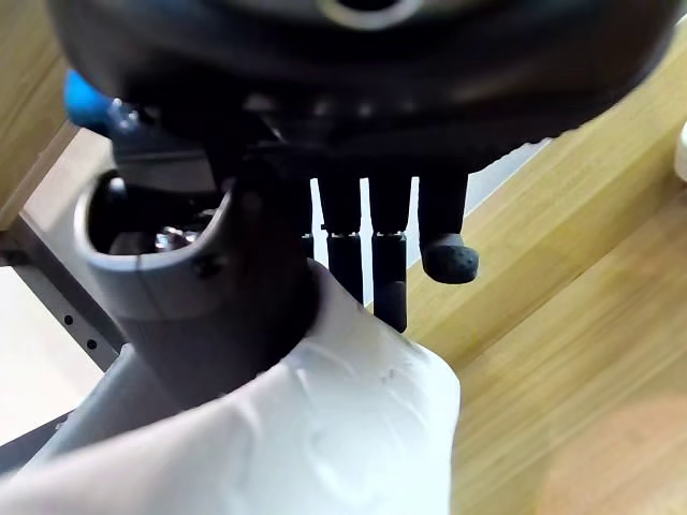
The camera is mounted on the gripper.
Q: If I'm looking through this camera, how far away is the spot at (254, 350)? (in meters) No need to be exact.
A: 0.07m
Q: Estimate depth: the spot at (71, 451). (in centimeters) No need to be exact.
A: 6cm
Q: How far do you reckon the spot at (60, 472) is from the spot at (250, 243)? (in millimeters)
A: 45mm
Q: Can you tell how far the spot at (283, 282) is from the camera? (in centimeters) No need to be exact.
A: 7cm
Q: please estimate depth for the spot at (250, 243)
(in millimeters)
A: 61mm
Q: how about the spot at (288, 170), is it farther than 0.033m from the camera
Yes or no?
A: yes
